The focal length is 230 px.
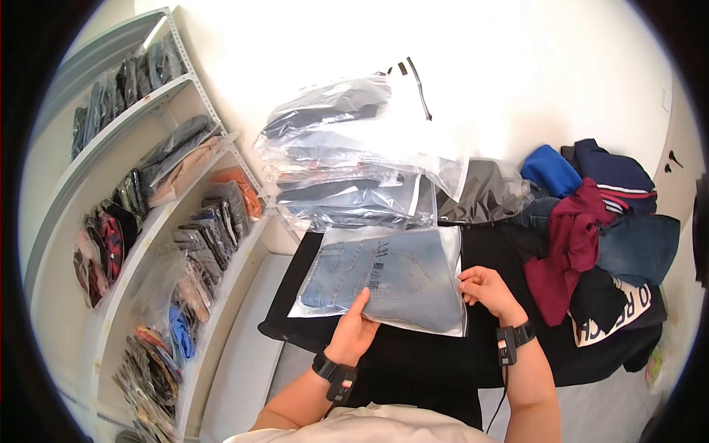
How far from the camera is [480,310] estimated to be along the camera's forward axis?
0.463m

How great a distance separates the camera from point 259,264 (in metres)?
1.474

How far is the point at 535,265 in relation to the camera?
41.1cm

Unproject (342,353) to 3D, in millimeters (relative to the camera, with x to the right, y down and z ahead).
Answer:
(-40, 201, 331)

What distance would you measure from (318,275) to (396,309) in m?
0.191

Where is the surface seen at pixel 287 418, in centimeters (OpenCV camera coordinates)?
(-13.1, 31.3, 26.3)

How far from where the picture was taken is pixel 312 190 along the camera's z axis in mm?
526

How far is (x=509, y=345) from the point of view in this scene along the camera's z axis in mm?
275

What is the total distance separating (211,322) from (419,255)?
0.799 meters

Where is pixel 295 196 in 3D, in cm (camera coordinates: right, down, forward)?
(-18.1, -8.6, 55.4)

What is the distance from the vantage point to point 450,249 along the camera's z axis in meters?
0.484

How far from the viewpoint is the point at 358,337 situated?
1.162ft

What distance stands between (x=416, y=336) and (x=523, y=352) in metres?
0.234

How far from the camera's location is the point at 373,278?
45.0cm

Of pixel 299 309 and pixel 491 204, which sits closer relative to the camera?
pixel 299 309

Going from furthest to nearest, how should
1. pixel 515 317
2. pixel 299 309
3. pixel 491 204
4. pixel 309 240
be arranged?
pixel 309 240 → pixel 491 204 → pixel 299 309 → pixel 515 317

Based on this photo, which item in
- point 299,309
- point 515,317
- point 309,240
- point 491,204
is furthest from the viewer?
point 309,240

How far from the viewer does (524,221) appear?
0.440 meters

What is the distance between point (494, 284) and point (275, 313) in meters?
0.491

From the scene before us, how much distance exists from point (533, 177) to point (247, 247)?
112.4cm

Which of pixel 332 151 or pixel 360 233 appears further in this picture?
pixel 360 233

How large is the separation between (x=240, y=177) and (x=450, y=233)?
0.914 metres
